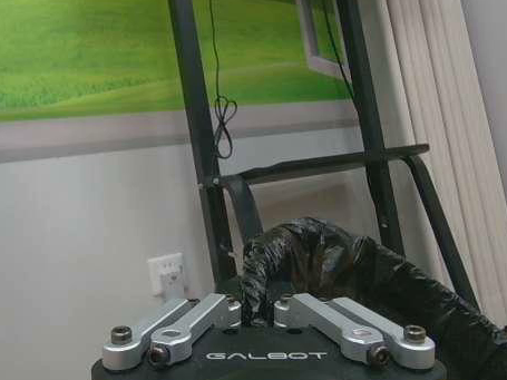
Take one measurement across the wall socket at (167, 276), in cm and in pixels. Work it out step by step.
Actual span ≈ 7.8 cm
Endpoints: (150, 280), (184, 274)
Span in the image = √((184 - 150)² + (280 - 274)²) = 35 px
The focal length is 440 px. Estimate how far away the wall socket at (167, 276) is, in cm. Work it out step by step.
Depth = focal length × actual span / span in the image = 440 × 7.8 / 35 = 98.1 cm
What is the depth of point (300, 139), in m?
1.222
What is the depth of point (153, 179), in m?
1.024
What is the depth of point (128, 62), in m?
1.027
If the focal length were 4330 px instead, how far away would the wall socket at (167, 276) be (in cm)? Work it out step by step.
Depth = focal length × actual span / span in the image = 4330 × 7.8 / 35 = 965.0 cm
